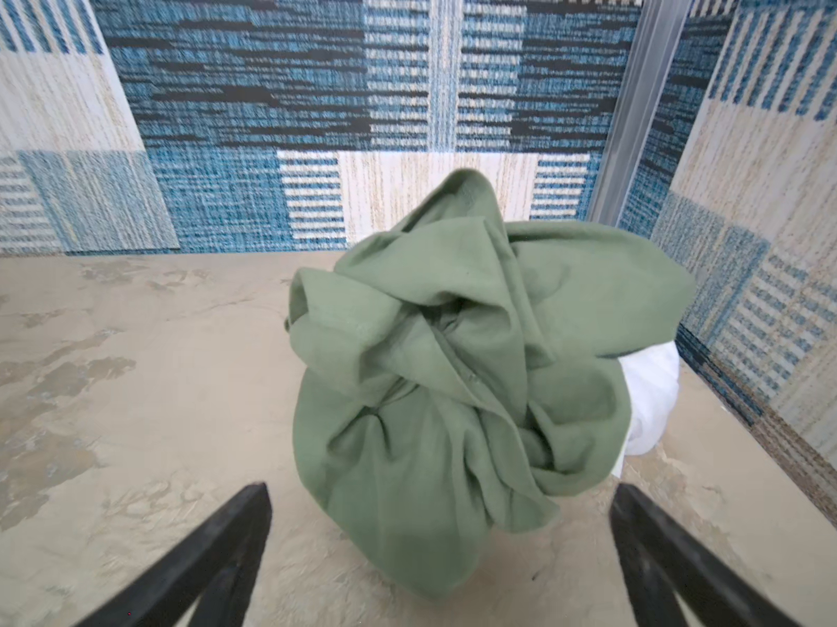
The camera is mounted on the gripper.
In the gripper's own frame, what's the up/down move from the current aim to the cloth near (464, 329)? up by 1.5 cm
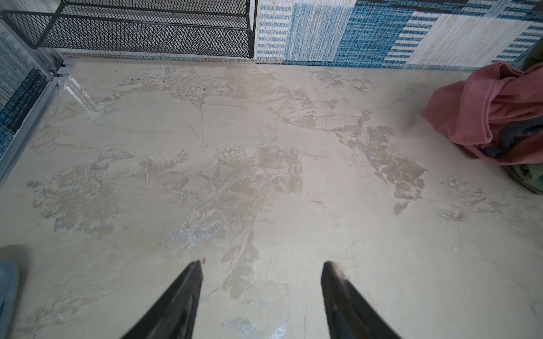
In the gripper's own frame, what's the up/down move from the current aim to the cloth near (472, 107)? up by 2.3 cm
